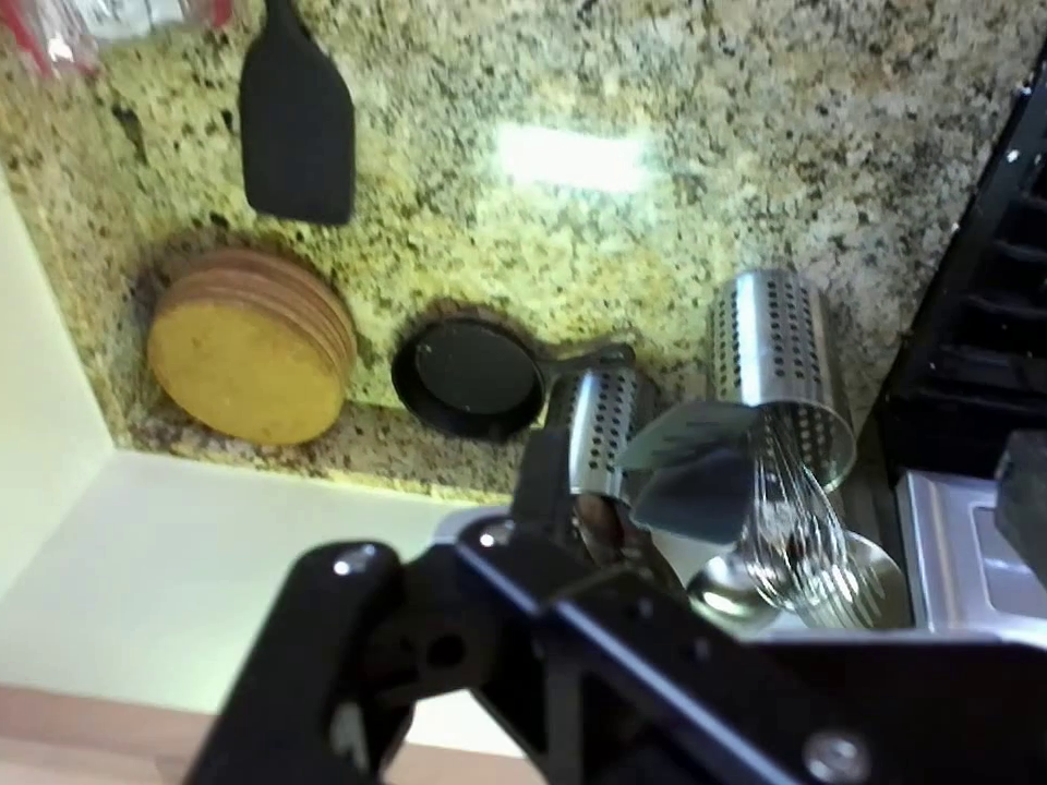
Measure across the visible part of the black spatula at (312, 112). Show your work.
True size: about 9.6 cm
Opposite edges: (240, 112), (353, 112)
Size in pixels = 353 - 240 = 113 px
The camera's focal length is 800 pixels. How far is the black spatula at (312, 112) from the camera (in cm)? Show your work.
Depth = focal length * true size / size in pixels = 800 * 9.6 / 113 = 68.0 cm
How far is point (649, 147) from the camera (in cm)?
67.6
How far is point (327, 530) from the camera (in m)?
0.79
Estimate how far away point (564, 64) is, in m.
0.63
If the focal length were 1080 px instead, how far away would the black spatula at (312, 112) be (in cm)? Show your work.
Depth = focal length * true size / size in pixels = 1080 * 9.6 / 113 = 91.8 cm
